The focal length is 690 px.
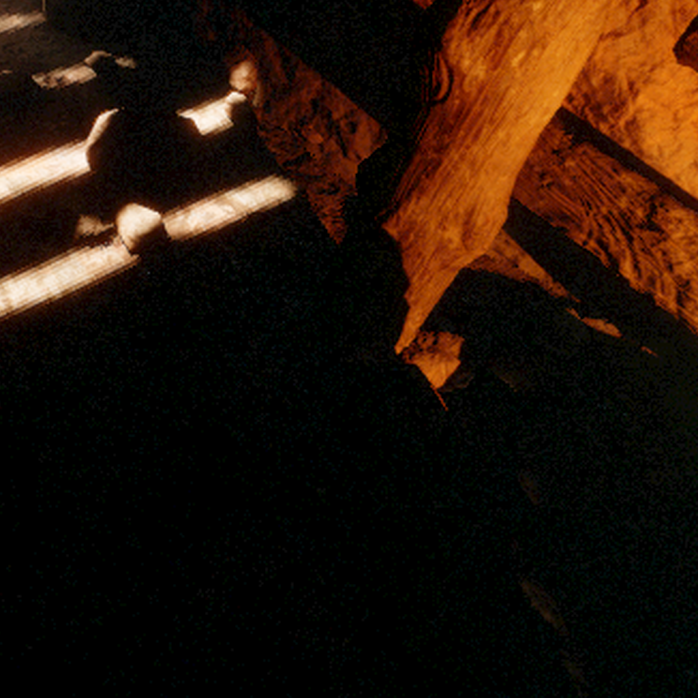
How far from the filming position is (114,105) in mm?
2652

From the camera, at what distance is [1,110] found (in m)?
2.36

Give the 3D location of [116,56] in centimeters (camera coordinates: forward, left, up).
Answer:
(283, 103, 130)

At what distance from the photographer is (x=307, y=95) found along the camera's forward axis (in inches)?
112

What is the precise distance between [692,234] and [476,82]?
67cm

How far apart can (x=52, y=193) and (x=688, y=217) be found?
1982 millimetres

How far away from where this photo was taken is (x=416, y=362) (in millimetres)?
2317

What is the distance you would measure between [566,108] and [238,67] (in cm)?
143

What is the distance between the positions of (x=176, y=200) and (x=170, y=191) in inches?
1.8

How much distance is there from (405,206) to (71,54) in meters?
1.86

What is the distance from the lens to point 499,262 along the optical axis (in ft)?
9.63

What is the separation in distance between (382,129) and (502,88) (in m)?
1.28

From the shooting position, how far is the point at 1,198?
87.6 inches

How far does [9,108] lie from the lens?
238 cm

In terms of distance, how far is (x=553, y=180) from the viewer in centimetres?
188

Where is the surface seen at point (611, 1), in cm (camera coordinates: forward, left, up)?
(141, -55, 74)

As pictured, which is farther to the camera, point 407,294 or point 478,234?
point 407,294

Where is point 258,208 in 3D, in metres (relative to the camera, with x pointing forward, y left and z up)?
(2.64, 0.36, 0.57)

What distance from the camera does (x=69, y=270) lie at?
216cm

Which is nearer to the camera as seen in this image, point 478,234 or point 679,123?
point 478,234
